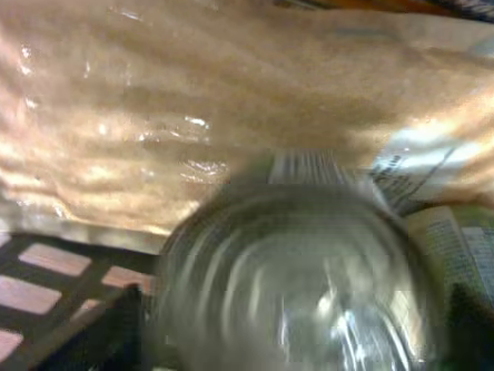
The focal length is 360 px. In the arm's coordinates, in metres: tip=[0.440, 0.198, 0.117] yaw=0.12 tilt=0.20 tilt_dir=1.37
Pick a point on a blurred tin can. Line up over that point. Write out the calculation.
Blurred tin can: at (292, 271)
Where the gripper would land: (297, 302)
Error right in the image ≈ -0.003 m
Error up in the image ≈ 0.018 m
Image right, in the arm's axes = (cos(yaw), sin(yaw)) = (cos(0.12), sin(0.12)) = (0.993, 0.120)
Image up, in the arm's axes = (-sin(yaw), cos(yaw)) = (-0.120, 0.993)
Move = error right × image right + error up × image up = -0.003 × (0.993, 0.120) + 0.018 × (-0.120, 0.993) = (-0.005, 0.018) m
Target = tip + move = (0.440, 0.198) + (-0.005, 0.018) = (0.435, 0.216) m
Distance to move = √((-0.005)² + 0.018²) = 0.019 m
Already lined up (within 0.02 m)? 0.019 < 0.02, so yes
